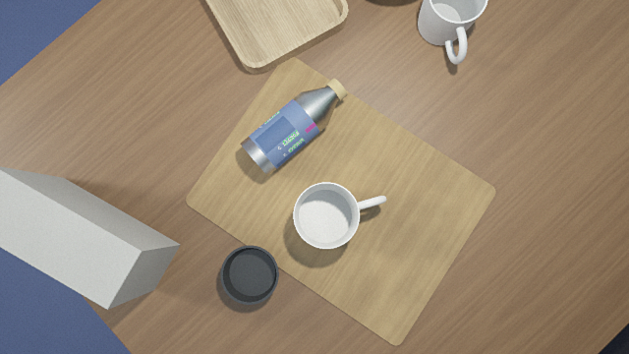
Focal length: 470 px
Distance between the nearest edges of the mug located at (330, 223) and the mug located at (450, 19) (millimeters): 204
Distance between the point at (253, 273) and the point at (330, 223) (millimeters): 126
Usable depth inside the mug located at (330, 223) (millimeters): 66
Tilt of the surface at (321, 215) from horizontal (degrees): 0
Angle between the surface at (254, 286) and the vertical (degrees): 90
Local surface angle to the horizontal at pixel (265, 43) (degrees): 0
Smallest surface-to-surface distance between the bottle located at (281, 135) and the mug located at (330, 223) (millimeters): 51
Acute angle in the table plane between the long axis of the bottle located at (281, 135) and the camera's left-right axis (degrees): 41
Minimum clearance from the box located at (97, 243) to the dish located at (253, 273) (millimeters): 69
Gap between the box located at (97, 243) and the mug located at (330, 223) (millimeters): 163
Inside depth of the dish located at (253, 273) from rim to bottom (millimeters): 26
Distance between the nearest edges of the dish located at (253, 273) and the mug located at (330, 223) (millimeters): 48
